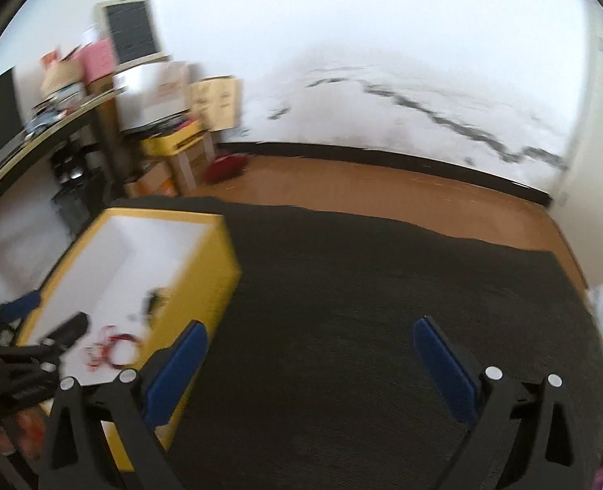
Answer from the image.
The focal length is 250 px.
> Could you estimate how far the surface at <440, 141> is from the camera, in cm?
124.4
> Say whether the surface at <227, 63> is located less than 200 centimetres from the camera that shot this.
yep
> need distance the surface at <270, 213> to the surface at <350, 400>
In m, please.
0.348
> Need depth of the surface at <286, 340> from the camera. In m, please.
0.294
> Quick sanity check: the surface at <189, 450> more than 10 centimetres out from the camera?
yep
